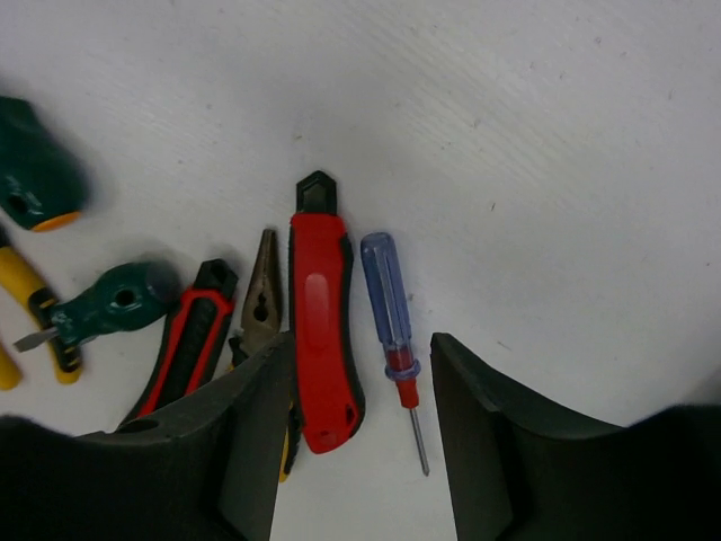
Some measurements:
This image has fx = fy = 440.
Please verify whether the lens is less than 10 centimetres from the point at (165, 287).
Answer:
no
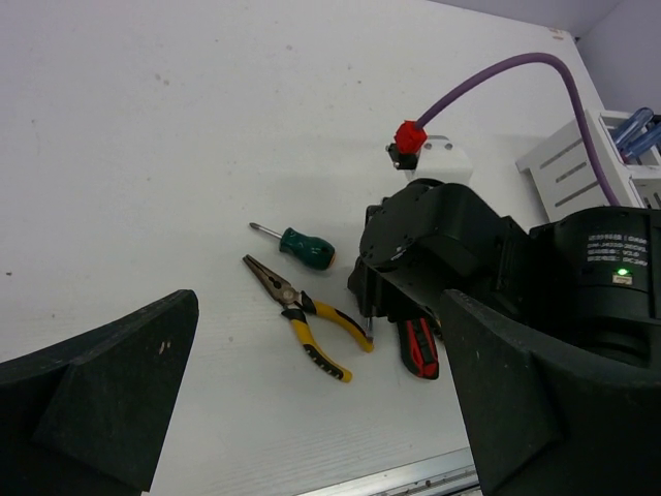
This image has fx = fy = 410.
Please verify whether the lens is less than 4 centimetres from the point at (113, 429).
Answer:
no
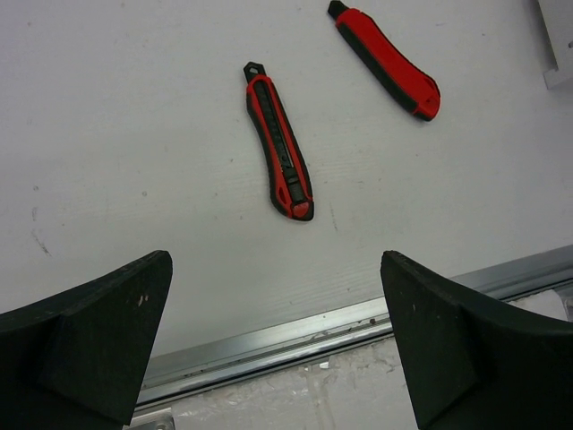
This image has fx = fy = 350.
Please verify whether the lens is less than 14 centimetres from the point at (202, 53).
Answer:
no
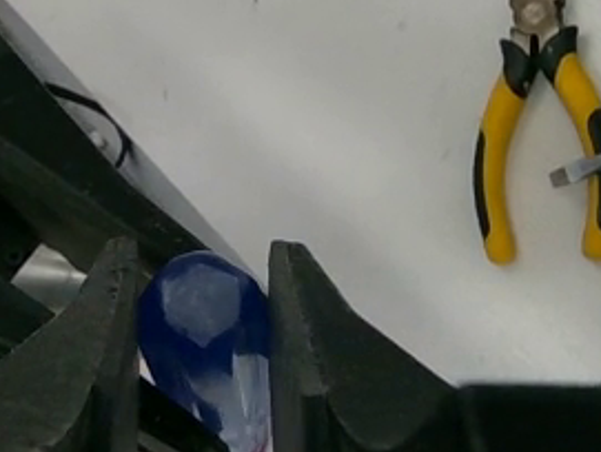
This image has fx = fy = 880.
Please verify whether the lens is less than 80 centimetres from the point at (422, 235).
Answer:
yes
